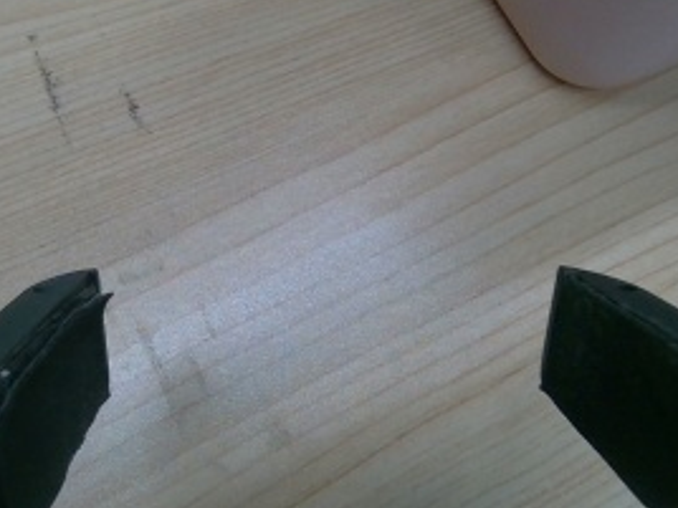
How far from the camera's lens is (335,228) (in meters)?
0.152

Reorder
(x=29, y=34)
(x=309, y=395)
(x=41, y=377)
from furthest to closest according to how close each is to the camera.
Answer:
(x=29, y=34) > (x=309, y=395) > (x=41, y=377)

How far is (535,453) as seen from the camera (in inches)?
5.53

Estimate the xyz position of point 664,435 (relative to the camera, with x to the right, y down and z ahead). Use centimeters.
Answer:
(4.3, 2.4, 7.8)

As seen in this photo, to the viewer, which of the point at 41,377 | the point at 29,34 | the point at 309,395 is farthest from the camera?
the point at 29,34

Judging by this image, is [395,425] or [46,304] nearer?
[46,304]

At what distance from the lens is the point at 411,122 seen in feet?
0.541

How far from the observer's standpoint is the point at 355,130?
162mm

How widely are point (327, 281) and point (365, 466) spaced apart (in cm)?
4.7

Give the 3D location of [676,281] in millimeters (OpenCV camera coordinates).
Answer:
(90, 8, 159)

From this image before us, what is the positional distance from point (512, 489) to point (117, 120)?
144 mm

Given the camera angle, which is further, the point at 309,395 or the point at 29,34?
the point at 29,34

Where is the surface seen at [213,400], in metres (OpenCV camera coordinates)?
(-0.032, 0.037, 0.135)

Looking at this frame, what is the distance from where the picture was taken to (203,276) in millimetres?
144

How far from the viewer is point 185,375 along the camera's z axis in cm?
13.6

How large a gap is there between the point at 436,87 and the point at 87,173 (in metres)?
0.105

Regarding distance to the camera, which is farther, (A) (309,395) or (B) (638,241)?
(B) (638,241)

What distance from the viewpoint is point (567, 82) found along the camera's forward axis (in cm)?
16.9

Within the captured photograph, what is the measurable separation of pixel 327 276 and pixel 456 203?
4.2 cm

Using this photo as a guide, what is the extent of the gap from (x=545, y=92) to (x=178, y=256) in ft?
0.388

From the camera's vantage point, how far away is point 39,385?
0.226 ft

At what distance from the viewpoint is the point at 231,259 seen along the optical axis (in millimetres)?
146
